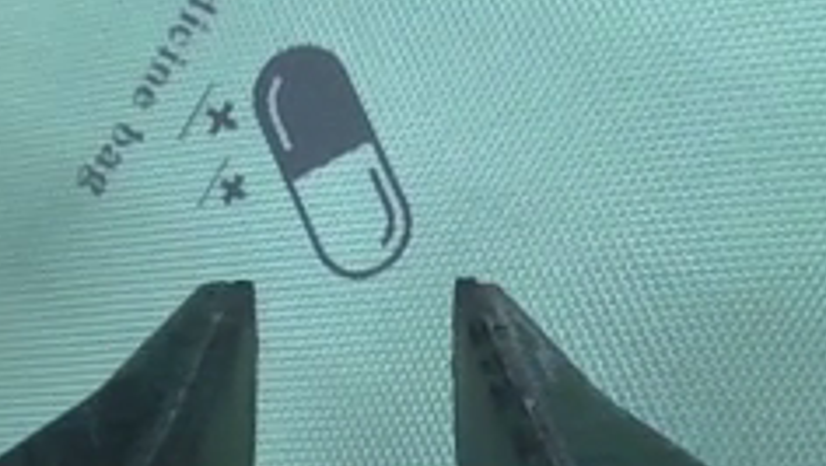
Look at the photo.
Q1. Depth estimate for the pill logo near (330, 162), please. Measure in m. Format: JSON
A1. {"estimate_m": 0.219}

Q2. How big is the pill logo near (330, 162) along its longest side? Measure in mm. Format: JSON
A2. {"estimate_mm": 39}

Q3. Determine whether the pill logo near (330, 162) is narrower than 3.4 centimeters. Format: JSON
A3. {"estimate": true}

